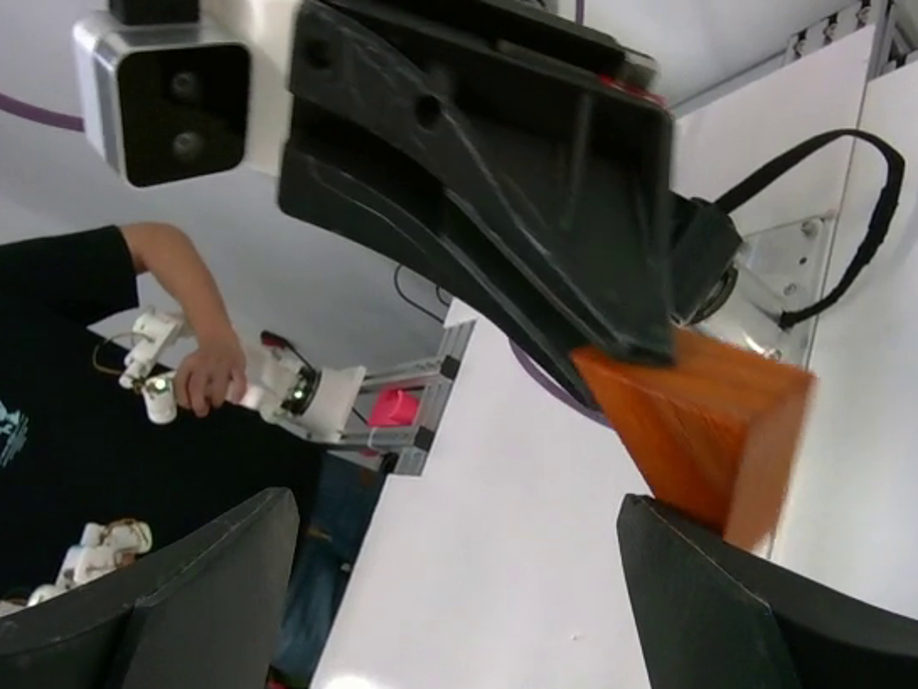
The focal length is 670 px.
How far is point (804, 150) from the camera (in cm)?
43.2
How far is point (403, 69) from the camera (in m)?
0.16
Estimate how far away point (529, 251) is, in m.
0.15
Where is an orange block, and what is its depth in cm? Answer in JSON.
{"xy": [709, 425], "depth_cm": 12.8}
